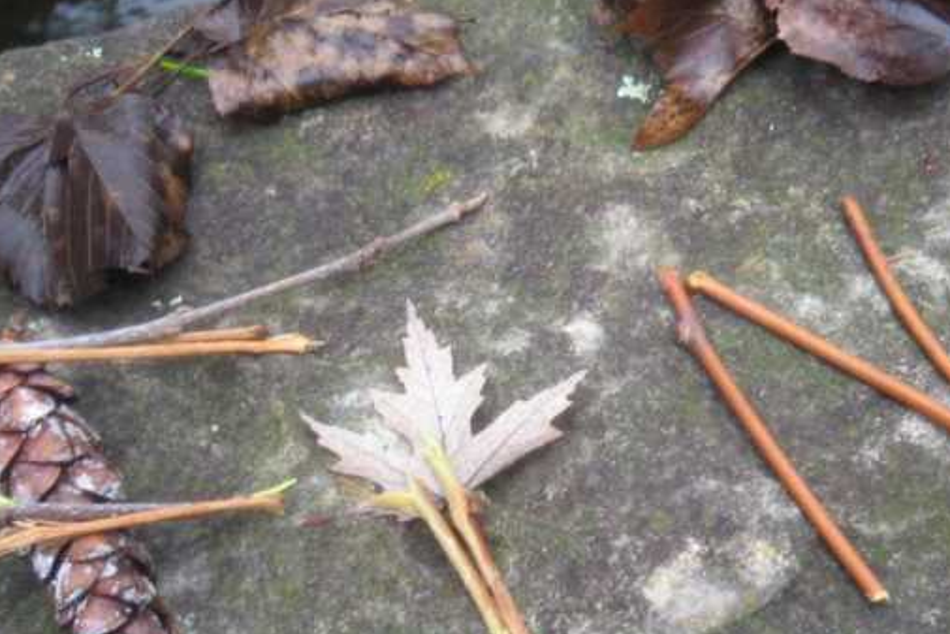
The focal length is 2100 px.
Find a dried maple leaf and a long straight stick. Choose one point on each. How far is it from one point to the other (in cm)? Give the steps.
Dried maple leaf: pixel (439, 424), depth ≈ 56.6 cm
Long straight stick: pixel (766, 437), depth ≈ 57.0 cm
Gap in the image plane ≈ 8.9 cm
Depth gap = 57.0 - 56.6 = 0.4 cm
Straight-line distance = √(gap in the image plane² + depth gap²) = √(8.9² + 0.4²) = 8.9 cm
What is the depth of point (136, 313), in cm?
60.9
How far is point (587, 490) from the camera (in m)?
0.566
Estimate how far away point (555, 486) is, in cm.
56.7
